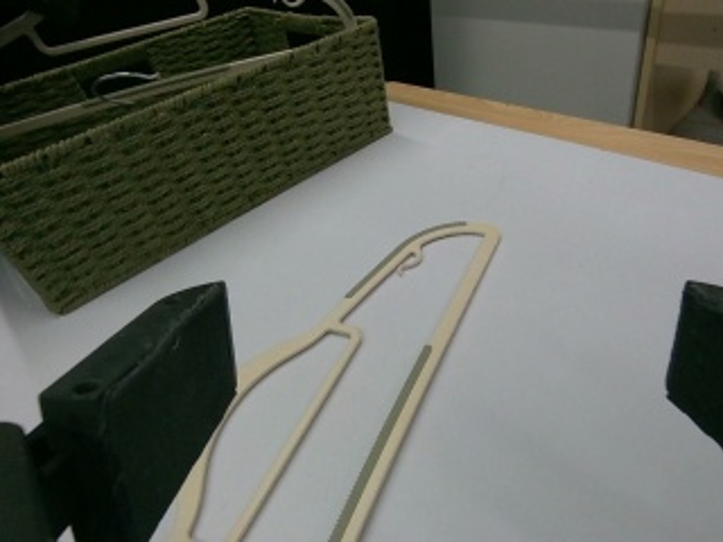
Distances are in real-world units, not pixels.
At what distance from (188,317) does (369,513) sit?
189 mm

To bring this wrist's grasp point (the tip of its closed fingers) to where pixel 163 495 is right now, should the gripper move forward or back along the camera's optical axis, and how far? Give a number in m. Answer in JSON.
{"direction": "back", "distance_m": 0.037}

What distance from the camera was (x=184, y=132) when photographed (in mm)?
414

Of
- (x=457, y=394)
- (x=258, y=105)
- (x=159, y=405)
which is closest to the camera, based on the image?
(x=159, y=405)

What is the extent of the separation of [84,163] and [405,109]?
1.185ft

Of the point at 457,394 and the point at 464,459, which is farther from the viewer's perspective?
the point at 457,394

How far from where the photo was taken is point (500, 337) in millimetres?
300

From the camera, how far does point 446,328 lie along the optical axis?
0.312 m

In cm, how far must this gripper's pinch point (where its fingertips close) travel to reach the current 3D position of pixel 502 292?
23.1

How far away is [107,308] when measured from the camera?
16.01 inches

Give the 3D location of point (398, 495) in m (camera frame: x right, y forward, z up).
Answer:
(0.018, 0.237, -0.109)

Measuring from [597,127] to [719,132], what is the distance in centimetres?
139.0

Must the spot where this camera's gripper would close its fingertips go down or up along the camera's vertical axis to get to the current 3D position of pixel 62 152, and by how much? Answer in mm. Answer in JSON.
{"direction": "up", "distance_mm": 91}

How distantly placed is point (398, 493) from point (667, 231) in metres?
0.267

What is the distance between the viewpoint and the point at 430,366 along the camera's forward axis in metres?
0.289

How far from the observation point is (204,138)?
0.426 metres

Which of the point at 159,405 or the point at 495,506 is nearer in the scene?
the point at 159,405

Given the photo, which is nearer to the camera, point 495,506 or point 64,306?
point 495,506

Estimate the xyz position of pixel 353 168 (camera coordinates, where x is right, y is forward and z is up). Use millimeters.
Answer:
(-7, 508, 106)

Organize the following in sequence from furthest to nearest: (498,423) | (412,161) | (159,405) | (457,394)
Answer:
(412,161) > (457,394) > (498,423) > (159,405)

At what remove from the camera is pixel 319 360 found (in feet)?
1.037

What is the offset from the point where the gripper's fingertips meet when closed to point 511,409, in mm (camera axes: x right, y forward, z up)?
(62, 148, -69)

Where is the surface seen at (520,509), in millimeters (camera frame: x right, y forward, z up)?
(73, 219, -110)

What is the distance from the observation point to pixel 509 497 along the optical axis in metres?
0.224

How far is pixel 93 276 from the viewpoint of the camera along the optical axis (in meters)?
0.413

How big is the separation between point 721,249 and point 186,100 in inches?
16.34

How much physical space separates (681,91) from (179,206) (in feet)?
5.551
